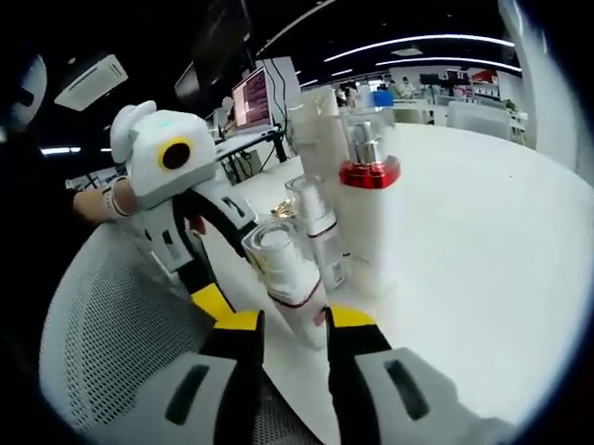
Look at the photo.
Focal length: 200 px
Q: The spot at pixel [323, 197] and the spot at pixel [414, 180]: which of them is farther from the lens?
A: the spot at pixel [414, 180]
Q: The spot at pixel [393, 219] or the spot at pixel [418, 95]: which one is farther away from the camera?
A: the spot at pixel [418, 95]
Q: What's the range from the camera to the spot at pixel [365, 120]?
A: 0.100 meters
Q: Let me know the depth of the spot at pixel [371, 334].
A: 0.072 meters
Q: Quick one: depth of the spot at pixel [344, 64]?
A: 4.113 meters
